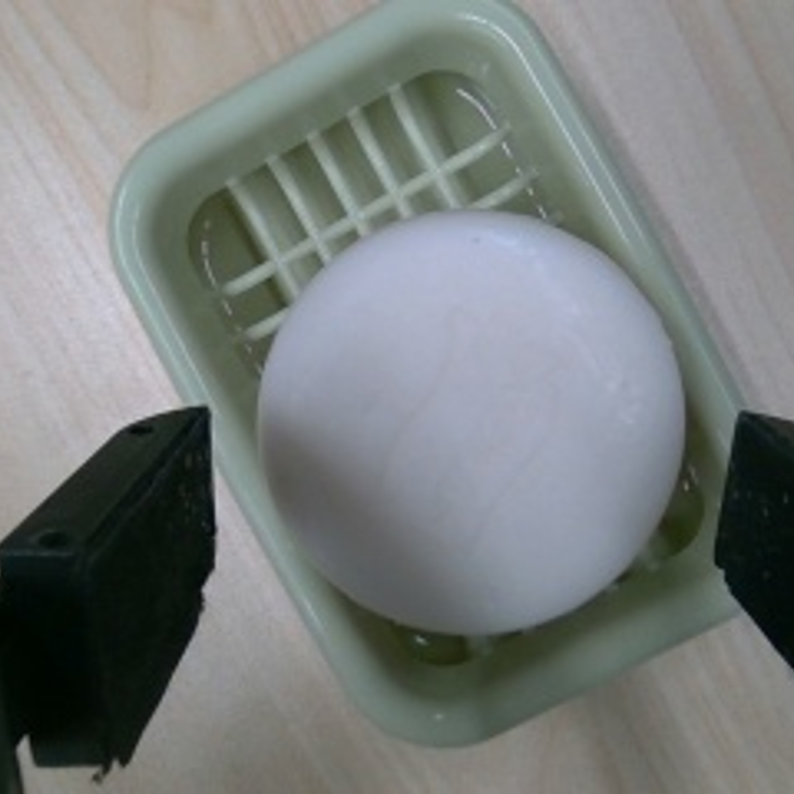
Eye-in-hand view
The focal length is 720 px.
I'm wondering whether the round white ball is less wide than 10 centimetres.
Answer:
Yes
